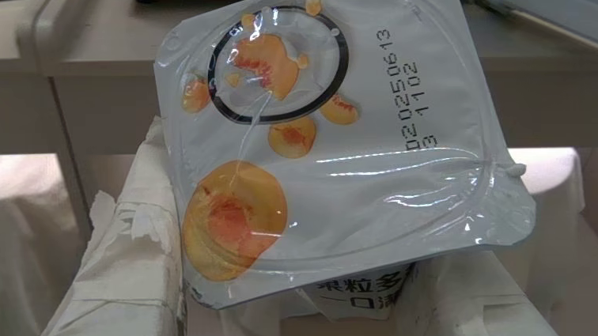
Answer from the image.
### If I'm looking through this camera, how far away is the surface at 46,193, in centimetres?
about 66.8 centimetres

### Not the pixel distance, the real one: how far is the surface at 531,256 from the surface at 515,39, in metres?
about 0.381 metres

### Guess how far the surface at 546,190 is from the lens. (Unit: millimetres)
about 703 millimetres

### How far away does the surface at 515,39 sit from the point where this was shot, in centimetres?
about 47.0 centimetres

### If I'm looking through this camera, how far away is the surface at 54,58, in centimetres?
about 39.5 centimetres

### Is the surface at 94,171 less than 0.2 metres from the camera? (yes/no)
no

